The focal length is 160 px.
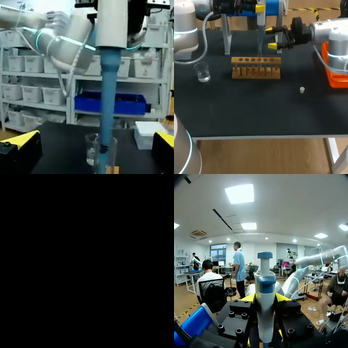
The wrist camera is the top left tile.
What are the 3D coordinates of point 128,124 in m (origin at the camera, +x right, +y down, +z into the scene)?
(0.581, 0.530, 2.123)

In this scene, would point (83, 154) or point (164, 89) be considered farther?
point (164, 89)

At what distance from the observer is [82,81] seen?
2419 millimetres

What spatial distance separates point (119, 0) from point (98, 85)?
2.315m

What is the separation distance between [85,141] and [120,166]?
20.1cm

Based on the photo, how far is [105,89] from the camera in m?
0.121

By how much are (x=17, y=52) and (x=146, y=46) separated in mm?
2101

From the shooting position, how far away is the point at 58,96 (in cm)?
201.6

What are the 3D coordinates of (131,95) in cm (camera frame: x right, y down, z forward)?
(64.4, 13.2, 220.9)

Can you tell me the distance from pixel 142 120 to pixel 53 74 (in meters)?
1.420

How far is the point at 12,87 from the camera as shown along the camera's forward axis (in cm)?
211.5

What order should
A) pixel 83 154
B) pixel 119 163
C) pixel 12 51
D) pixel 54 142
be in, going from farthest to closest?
pixel 12 51 > pixel 54 142 > pixel 83 154 > pixel 119 163

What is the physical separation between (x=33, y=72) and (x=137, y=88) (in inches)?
59.89

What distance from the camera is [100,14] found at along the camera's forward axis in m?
0.110

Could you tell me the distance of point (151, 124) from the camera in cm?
57.2

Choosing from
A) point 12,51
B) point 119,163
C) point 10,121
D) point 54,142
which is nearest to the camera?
point 119,163

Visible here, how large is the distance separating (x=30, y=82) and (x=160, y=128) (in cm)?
234.7

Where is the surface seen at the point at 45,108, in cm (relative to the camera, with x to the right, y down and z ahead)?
(-56.4, 28.3, 206.3)

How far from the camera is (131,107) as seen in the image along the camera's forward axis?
172.5cm

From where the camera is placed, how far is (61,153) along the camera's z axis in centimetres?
47.6

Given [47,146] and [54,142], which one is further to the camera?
[54,142]

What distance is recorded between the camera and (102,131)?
12.7cm

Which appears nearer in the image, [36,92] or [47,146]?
[47,146]
